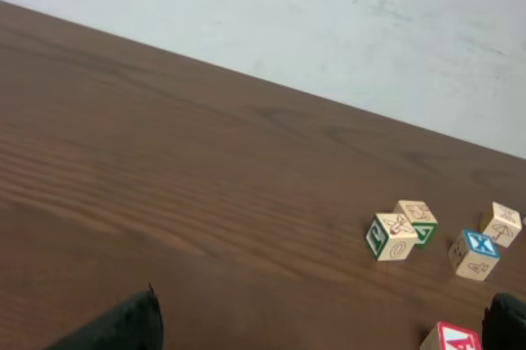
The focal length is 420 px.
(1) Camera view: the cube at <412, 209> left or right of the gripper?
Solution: I'd say right.
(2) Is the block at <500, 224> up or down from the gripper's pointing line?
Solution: You'd move down.
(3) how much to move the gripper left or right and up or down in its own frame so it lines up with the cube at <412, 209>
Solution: Move 8.2 centimeters right and 13.6 centimeters down.
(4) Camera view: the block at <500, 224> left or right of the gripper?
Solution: I'd say right.
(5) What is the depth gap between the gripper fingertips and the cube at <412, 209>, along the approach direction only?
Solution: 26.2 centimeters along the approach axis.
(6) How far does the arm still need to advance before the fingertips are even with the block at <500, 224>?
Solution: Still 28.5 centimeters.
